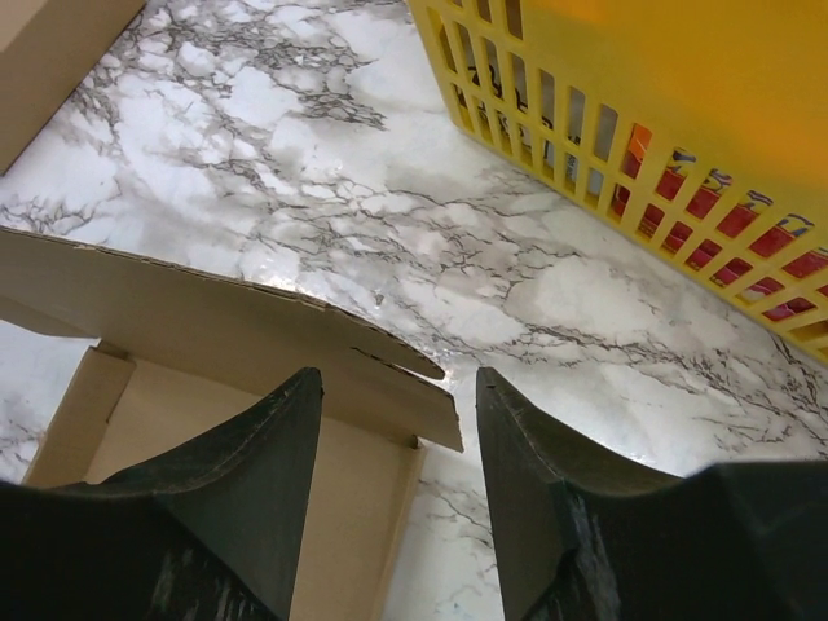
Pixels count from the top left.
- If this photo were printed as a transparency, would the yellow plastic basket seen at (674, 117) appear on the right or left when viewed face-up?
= right
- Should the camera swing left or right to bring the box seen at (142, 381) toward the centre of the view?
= left
